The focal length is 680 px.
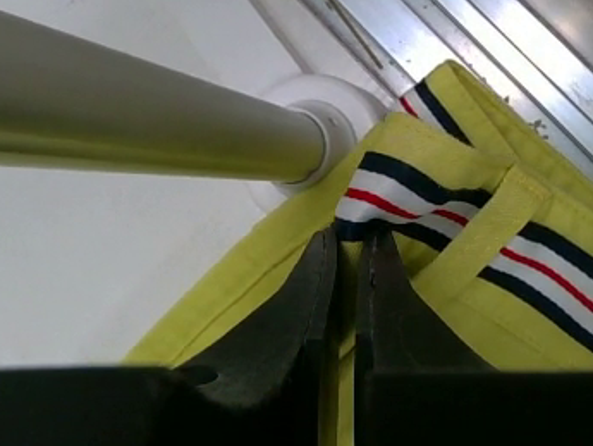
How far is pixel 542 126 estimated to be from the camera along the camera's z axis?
26.1cm

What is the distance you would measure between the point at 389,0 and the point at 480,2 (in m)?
0.038

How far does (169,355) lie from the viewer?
27.7 centimetres

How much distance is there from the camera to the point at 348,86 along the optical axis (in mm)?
242

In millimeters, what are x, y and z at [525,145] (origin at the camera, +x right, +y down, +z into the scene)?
(72, -24, 208)

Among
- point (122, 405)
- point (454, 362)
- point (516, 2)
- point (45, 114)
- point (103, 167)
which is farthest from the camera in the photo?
point (516, 2)

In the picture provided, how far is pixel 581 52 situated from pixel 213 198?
0.159m

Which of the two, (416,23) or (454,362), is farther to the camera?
(416,23)

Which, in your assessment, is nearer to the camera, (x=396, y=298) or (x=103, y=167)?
(x=396, y=298)

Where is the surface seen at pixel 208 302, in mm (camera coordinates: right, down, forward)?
(-33, 30, 269)

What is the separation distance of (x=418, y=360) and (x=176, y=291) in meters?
0.222

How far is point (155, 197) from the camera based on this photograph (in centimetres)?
29.6

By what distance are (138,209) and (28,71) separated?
204mm

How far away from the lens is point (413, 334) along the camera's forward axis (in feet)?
0.290

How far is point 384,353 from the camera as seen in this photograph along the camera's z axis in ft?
0.272

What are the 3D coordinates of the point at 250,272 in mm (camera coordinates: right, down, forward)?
(-17, 18, 260)

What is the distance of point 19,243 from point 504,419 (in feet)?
1.029

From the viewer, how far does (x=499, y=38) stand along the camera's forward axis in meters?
0.261

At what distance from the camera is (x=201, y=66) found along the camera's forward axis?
29.0 cm

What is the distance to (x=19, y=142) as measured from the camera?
99 millimetres

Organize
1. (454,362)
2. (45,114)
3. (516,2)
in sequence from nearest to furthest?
(454,362) < (45,114) < (516,2)

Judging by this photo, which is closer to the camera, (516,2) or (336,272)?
(336,272)

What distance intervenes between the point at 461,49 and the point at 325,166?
85 millimetres
